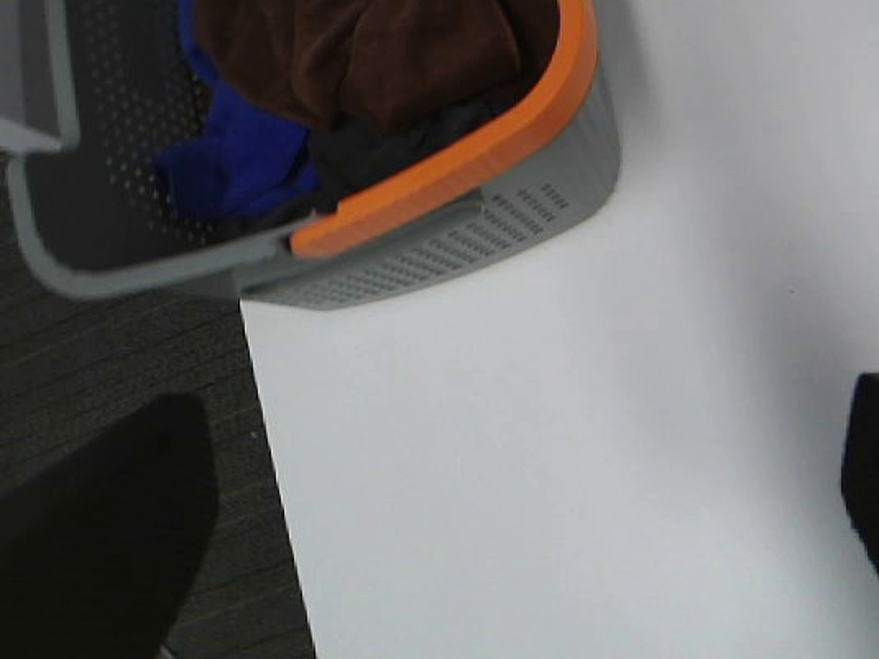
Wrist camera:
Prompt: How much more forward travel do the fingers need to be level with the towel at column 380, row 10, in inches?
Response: 13.1 in

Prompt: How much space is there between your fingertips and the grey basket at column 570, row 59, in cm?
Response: 20.0 cm

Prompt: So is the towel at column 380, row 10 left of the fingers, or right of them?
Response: Left

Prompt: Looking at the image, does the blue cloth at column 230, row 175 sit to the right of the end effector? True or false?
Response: False

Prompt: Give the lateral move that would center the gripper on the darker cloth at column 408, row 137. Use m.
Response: 0.057 m to the left

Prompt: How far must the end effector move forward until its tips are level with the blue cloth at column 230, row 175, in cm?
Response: 35.4 cm

